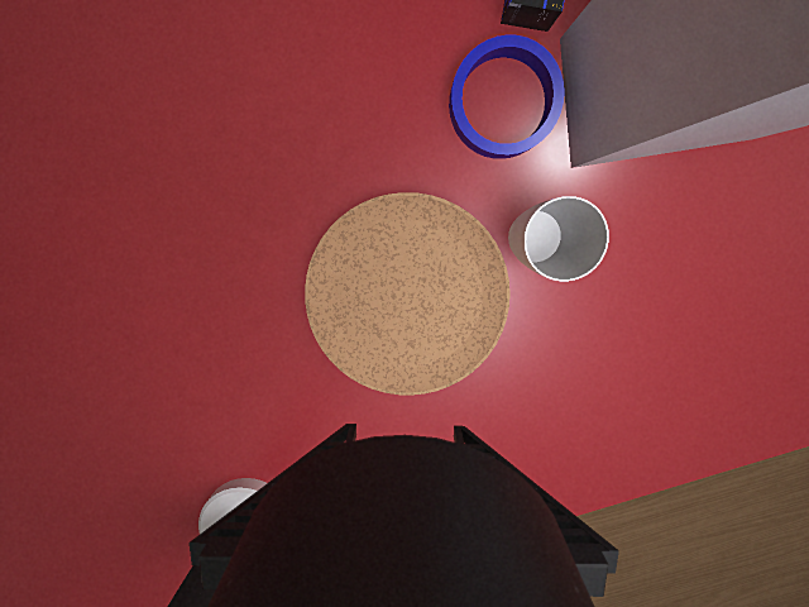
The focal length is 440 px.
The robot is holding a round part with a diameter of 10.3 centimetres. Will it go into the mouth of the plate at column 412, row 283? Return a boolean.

true

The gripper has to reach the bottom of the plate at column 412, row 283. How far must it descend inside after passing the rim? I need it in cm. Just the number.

1.1

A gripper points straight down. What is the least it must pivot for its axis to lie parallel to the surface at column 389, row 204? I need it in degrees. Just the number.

59

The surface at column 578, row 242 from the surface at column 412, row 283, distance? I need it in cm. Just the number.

15.0

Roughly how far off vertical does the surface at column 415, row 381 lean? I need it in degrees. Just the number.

62

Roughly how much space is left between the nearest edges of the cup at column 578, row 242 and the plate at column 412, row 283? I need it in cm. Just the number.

0.9

